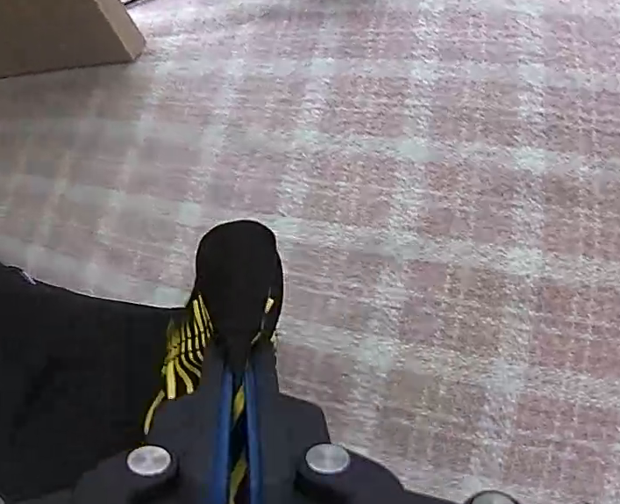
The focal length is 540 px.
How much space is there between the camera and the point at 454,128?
20.4 centimetres

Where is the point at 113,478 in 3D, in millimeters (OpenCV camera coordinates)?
(-29, 36, 74)

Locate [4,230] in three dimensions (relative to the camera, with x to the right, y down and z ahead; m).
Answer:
(-0.177, -0.010, 0.278)

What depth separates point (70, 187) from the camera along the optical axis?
26.9cm

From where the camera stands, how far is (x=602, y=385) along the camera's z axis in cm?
15.6

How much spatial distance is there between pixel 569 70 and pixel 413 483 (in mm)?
167

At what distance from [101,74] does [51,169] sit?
0.07 m

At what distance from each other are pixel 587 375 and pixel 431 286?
0.06m

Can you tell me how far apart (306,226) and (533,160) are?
92 mm

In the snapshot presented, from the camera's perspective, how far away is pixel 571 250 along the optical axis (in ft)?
0.57

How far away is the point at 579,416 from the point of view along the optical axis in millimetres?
156

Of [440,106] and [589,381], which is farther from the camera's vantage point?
[440,106]

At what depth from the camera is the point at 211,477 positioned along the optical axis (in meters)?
0.08

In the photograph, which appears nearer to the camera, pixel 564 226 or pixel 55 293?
pixel 564 226

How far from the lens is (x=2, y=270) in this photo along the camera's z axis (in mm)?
254

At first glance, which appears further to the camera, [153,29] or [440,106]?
[153,29]

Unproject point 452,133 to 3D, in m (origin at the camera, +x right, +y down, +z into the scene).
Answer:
(0.057, -0.046, 0.203)

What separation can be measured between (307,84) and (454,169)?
8.1 centimetres

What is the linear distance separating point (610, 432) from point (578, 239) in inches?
2.65

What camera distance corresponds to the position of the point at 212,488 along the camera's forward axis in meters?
0.08

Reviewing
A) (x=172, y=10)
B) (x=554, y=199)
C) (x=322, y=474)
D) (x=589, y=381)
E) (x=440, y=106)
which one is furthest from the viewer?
(x=172, y=10)

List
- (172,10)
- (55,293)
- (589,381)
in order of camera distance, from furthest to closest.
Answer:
(172,10)
(55,293)
(589,381)

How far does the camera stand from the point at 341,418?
0.603 feet
